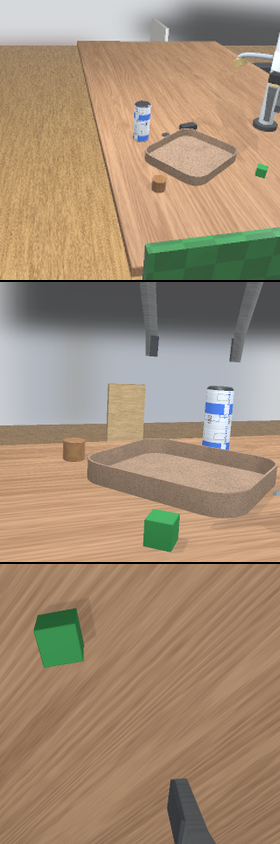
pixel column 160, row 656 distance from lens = 33.7cm
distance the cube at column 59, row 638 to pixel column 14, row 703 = 8.8cm
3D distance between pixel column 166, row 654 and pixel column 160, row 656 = 0.5cm
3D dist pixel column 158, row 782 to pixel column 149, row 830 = 6.8cm
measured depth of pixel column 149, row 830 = 44.8cm
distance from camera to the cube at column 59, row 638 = 28.9cm
